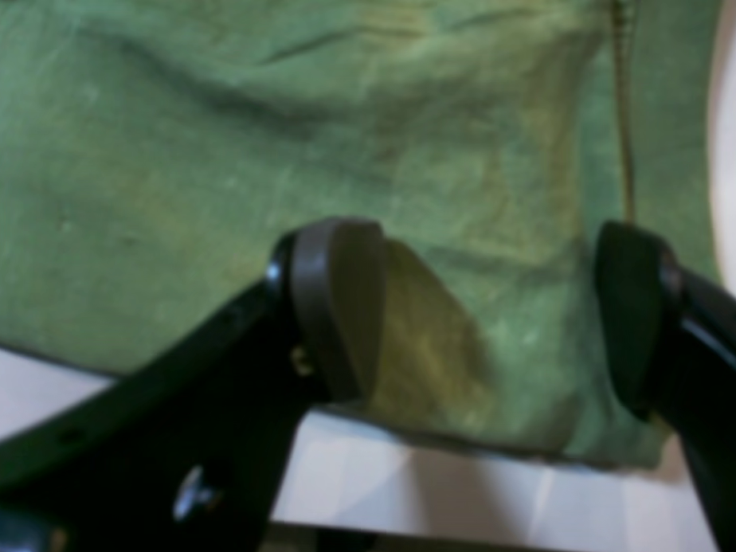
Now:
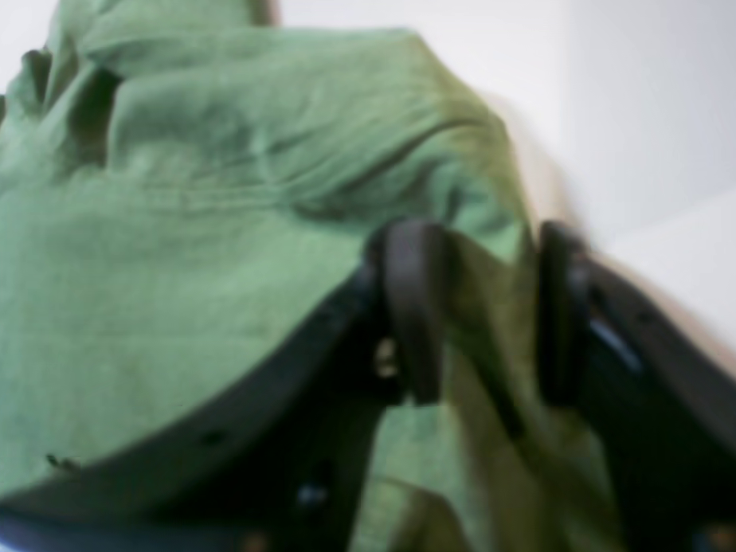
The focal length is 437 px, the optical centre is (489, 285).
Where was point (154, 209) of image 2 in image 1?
out of view
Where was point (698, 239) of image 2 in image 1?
out of view
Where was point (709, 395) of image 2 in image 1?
on the gripper
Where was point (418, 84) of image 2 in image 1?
out of view
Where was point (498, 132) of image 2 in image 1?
out of view
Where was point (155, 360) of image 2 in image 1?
out of view
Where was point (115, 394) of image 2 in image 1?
out of view
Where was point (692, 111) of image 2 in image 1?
out of view
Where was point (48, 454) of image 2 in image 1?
out of view
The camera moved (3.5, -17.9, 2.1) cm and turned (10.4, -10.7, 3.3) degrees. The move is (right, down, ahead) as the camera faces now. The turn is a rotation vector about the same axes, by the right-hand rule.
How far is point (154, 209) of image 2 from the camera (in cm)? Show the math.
Match in image 1: out of view, so can't triangulate
Depth by eye: about 13.7 cm
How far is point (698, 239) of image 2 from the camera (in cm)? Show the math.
Match in image 1: out of view, so can't triangulate
Depth by eye: about 10.7 cm
